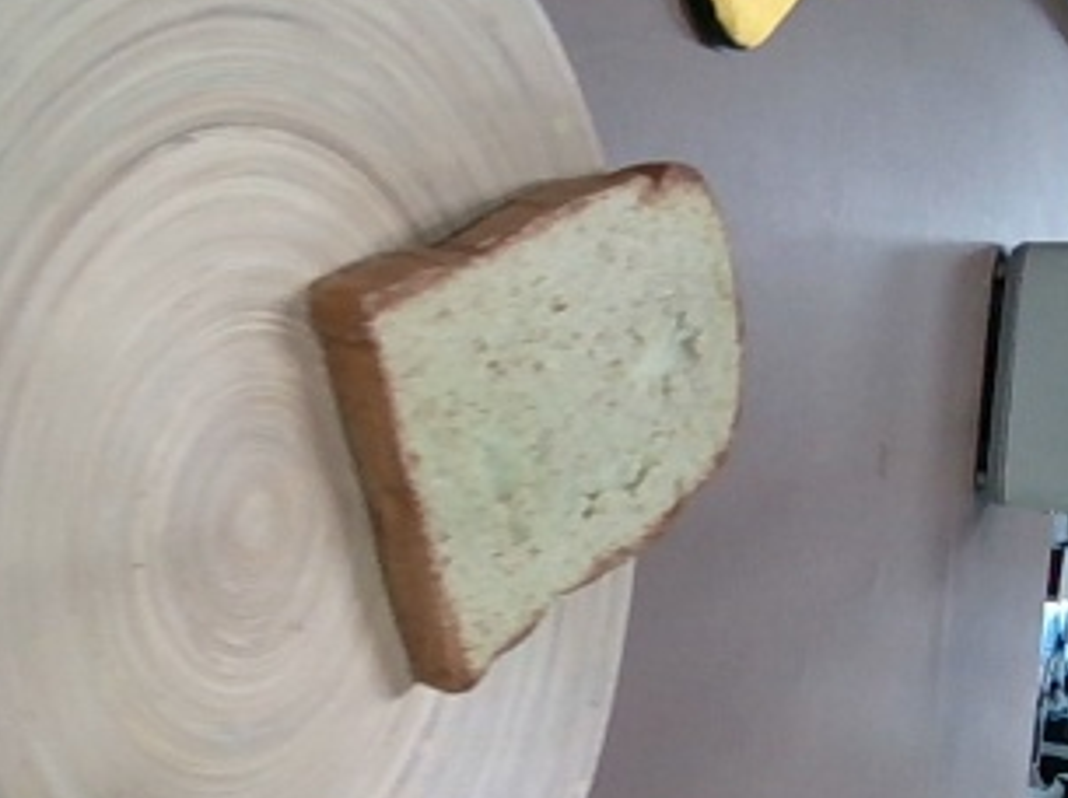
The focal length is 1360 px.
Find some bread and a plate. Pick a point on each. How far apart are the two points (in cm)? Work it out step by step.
Bread: at (537, 369), depth ≈ 36.0 cm
Plate: at (71, 750), depth ≈ 26.7 cm
Gap across the image ≈ 12.8 cm
Depth gap = 36.0 - 26.7 = 9.3 cm
Distance = √(gap across the image² + depth gap²) = √(12.8² + 9.3²) = 15.8 cm
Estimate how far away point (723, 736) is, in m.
0.667
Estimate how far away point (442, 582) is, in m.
0.352
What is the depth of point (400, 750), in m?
0.370
